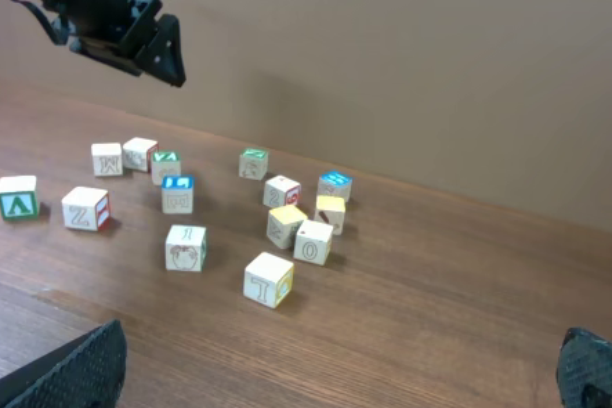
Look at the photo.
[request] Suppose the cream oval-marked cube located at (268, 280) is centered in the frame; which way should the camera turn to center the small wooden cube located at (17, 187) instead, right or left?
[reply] left
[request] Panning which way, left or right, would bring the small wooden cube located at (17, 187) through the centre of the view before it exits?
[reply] left
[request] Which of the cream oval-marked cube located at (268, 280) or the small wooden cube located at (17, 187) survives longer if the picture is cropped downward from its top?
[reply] the cream oval-marked cube
